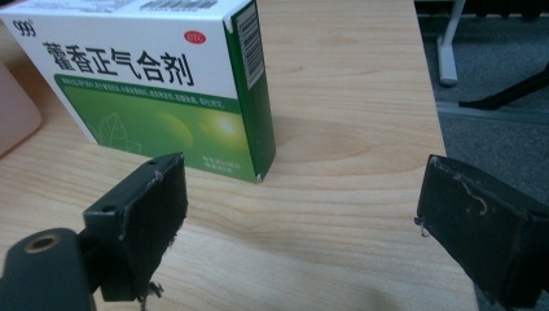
Input: is the spot at pixel column 500, row 193 behind the spot at pixel column 469, row 103 depth-wise
Write 1 for yes and 0 for no.
Output: 0
Input: is the spot at pixel column 259, row 178 behind the spot at pixel column 474, row 246 depth-wise
Write 1 for yes and 0 for no.
Output: 1
Input: is the spot at pixel column 391, row 248 behind the spot at pixel column 121, row 193 depth-wise
Write 1 for yes and 0 for no.
Output: 1
Input: how far away is the spot at pixel column 295, row 118 from the camera in this shot
Use millimeters. No need to be exact. Don't use digits.
Output: two hundred eight millimetres
Input: Between the spot at pixel column 391, row 248 and the spot at pixel column 469, row 103, what's the distance? Use millimeters. No need to be exact. Don't use digits.
Output: one thousand two hundred ninety-three millimetres
